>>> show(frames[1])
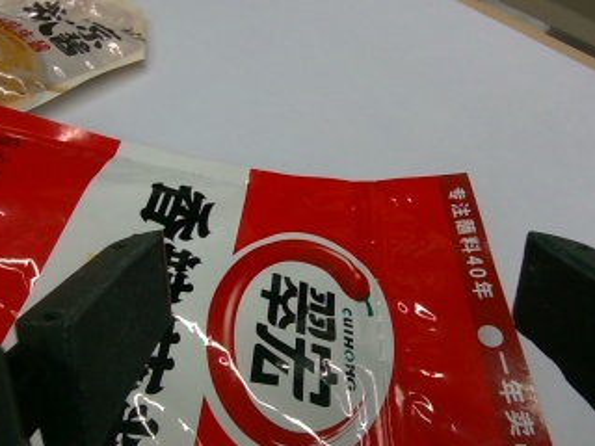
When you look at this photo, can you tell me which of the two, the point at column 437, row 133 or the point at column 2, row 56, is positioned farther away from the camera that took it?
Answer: The point at column 437, row 133.
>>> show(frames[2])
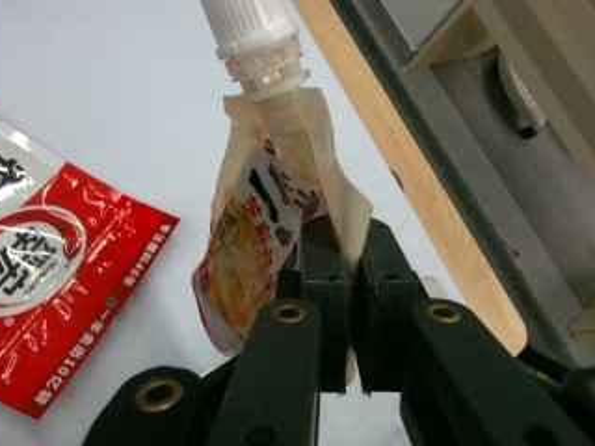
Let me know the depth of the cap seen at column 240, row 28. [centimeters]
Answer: 8.3 centimeters.
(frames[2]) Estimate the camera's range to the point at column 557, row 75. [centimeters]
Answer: 118.4 centimeters.
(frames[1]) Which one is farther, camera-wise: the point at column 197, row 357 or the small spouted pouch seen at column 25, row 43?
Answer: The small spouted pouch seen at column 25, row 43.
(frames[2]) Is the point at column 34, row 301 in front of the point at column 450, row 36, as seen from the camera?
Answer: Yes.
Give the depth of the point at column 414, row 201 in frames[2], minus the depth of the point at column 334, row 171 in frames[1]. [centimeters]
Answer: 28.6 centimeters.
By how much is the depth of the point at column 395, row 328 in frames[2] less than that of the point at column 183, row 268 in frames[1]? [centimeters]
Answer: 7.0 centimeters.
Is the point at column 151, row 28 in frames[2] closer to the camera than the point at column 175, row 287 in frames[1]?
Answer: No.
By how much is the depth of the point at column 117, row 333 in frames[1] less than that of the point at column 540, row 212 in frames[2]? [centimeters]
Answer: 150.5 centimeters.
